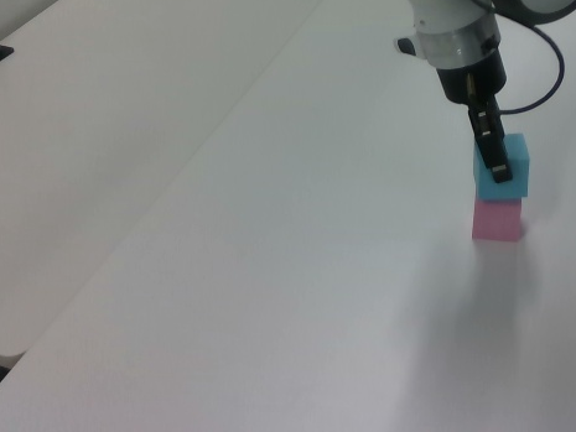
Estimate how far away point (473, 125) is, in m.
0.901
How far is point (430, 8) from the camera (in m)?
0.805
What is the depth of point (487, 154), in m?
0.876
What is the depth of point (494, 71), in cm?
85.7
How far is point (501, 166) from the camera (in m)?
0.916
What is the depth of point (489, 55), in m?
0.857
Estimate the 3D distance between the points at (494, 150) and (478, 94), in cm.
6.8
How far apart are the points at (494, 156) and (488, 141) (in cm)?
3.9
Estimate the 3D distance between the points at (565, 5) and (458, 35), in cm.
13.1
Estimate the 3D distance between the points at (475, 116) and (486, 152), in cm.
4.4
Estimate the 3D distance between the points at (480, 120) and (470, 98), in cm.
3.0
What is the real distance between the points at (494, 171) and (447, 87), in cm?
12.6
